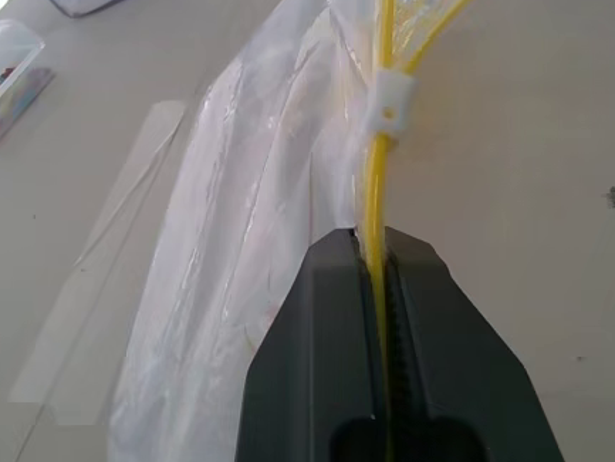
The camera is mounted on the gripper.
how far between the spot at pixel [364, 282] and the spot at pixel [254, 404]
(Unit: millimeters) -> Roughly 22 mm.
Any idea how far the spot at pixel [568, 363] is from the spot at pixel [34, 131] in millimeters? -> Roughly 377 mm.
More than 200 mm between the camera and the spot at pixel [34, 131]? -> Yes.
